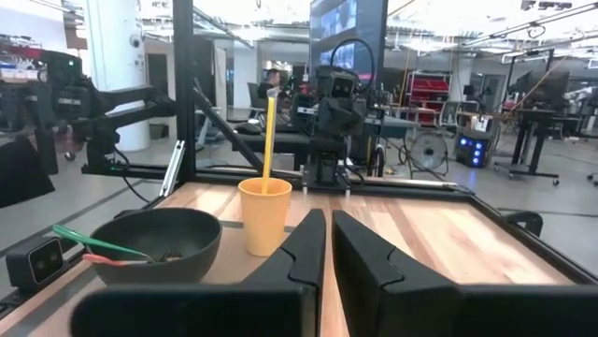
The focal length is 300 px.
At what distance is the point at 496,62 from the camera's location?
5.41m

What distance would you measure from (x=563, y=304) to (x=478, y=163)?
590.0 centimetres

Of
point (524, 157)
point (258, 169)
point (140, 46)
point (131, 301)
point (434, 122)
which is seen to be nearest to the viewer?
point (131, 301)

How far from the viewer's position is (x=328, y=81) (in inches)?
24.82

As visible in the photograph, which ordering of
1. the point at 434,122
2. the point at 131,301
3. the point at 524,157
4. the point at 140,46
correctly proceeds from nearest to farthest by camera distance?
the point at 131,301 < the point at 140,46 < the point at 524,157 < the point at 434,122

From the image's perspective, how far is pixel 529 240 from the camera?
0.56m

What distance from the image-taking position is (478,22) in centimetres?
516.2

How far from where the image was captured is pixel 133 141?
388.1 cm

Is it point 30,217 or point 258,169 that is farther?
point 30,217

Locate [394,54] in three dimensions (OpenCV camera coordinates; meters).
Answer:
(1.681, -2.085, 5.348)

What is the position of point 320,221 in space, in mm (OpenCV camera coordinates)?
(6, 15, 94)

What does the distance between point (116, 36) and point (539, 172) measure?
21.240 feet

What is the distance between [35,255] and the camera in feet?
1.16

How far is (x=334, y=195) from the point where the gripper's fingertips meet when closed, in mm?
669

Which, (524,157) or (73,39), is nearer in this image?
(73,39)

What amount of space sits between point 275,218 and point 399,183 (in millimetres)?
516

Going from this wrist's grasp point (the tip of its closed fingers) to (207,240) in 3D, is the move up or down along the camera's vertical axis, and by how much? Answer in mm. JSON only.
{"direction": "down", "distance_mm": 76}

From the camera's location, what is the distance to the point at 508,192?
398.8cm

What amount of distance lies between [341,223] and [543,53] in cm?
671.6

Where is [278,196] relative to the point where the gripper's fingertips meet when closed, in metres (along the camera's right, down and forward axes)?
(-0.042, 0.017, 0.330)

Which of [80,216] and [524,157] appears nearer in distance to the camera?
[80,216]

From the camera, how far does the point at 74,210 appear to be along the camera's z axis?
226.4 centimetres

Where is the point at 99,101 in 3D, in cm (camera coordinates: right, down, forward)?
(-51.0, -17.9, 75.8)

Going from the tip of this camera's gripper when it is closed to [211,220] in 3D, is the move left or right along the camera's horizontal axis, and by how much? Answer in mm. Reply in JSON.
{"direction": "left", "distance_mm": 135}

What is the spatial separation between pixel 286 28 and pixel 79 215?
427.8 cm

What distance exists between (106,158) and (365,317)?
914 mm

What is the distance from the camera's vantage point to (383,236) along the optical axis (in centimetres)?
56.7
